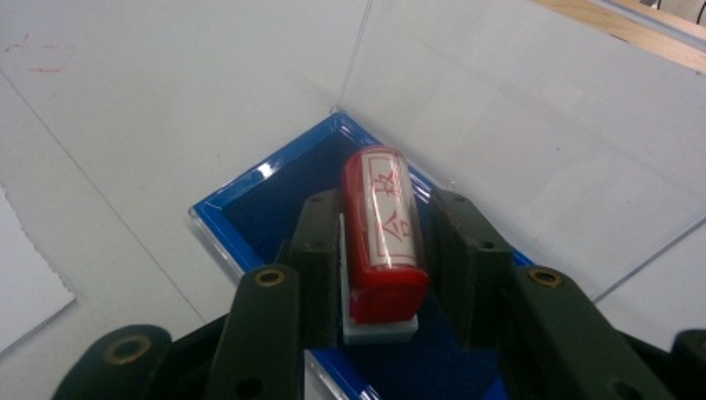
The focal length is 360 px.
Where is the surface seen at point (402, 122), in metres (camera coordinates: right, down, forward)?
(0.027, -0.042, 0.198)

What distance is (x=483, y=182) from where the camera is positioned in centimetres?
17.7

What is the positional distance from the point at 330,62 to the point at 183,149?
10.2 cm

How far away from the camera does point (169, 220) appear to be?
16.5 cm

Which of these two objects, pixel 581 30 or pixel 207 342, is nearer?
pixel 207 342

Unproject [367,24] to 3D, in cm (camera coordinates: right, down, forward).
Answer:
(1.0, -12.0, 24.7)

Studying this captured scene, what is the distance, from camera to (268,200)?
0.502ft

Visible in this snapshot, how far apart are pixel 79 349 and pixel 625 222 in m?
0.236

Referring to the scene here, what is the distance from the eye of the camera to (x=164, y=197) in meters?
0.171

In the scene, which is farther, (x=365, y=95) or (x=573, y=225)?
(x=365, y=95)

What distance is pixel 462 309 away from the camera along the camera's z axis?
7.5 cm

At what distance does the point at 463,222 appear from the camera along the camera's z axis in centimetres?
8.1

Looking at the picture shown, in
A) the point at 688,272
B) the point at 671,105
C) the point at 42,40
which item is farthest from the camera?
the point at 42,40

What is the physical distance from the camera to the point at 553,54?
0.760ft

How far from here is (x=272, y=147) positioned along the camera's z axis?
18.8cm

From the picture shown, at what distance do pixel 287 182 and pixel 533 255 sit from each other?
0.112m

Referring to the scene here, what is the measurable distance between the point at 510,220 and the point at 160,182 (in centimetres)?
16.8
